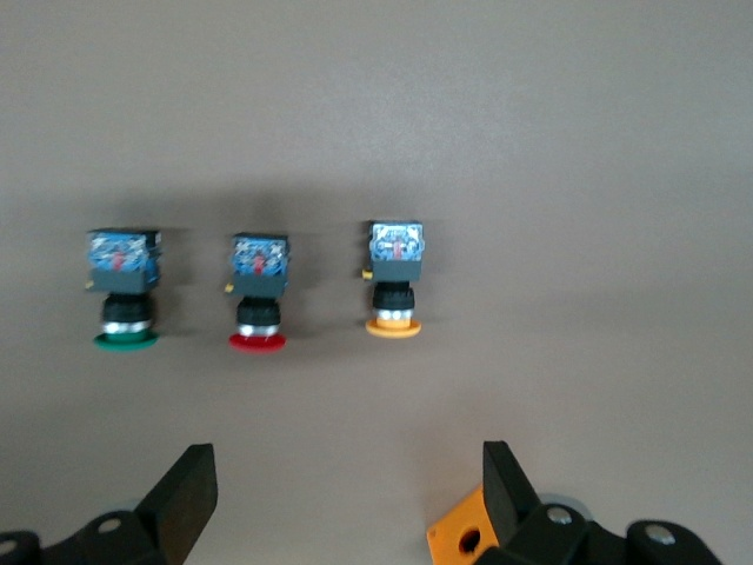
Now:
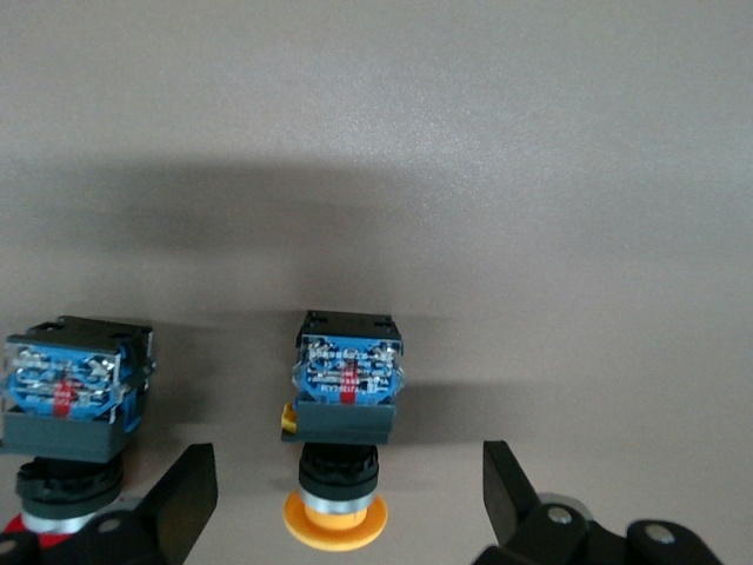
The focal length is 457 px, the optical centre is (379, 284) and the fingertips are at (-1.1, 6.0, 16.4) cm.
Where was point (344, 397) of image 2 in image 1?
[395, 255]
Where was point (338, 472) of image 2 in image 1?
[393, 296]
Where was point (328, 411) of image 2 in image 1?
[388, 264]
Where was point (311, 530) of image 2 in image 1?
[380, 328]
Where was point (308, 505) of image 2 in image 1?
[379, 316]
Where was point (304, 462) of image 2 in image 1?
[375, 294]
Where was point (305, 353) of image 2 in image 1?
[373, 236]
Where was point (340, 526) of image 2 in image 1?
[397, 326]
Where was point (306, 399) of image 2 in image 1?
[376, 258]
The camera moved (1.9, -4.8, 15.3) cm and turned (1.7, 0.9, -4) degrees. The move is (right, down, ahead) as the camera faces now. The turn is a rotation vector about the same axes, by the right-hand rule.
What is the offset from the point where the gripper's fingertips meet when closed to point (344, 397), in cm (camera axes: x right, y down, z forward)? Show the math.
Same point in image 1: (395, 255)
Lens distortion: small
Without the rotation = (395, 255) rotated by (-1.7, -0.9, 4) degrees = (389, 270)
Shift in y = 270 - 397 = -127 px
Pixels from centre = 270 - 284 = -14 px
Depth = (focal length * move down - pixels from centre * move ahead) / shift = (457 * (-4.8) - (-14) * 15.3) / (-127) = (-2193.6 - (-214.2)) / (-127) = -1979.4 / (-127) = 15.6 cm
Right of the camera = (x - centre x) * depth / focal length = (344 - 379) * 15.6 / 457 = -1.2 cm
Down from the camera = (y - centre y) * depth / focal length = (397 - 284) * 15.6 / 457 = 3.9 cm
From the fingertips = (right, down, depth) - fingertips = (-1.2, 3.9, 15.6) - (-1.1, 6.0, 16.4) = (-0.1, -2.1, -0.8) cm
Between the fingers? no
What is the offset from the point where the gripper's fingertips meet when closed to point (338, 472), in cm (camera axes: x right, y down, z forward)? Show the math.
Same point in image 1: (393, 296)
Lens distortion: small
Without the rotation = (393, 296) rotated by (-1.7, -0.9, 4) degrees = (384, 310)
Shift in y = 310 - 472 = -162 px
Pixels from centre = 310 - 284 = 26 px
Depth = (focal length * move down - pixels from centre * move ahead) / shift = (457 * (-4.8) - 26 * 15.3) / (-162) = (-2193.6 - 397.8) / (-162) = -2591.4 / (-162) = 16.0 cm
Right of the camera = (x - centre x) * depth / focal length = (338 - 379) * 16.0 / 457 = -1.4 cm
Down from the camera = (y - centre y) * depth / focal length = (472 - 284) * 16.0 / 457 = 6.6 cm
From the fingertips = (right, down, depth) - fingertips = (-1.4, 6.6, 16.0) - (-1.1, 6.0, 16.4) = (-0.3, 0.6, -0.4) cm
Between the fingers? yes
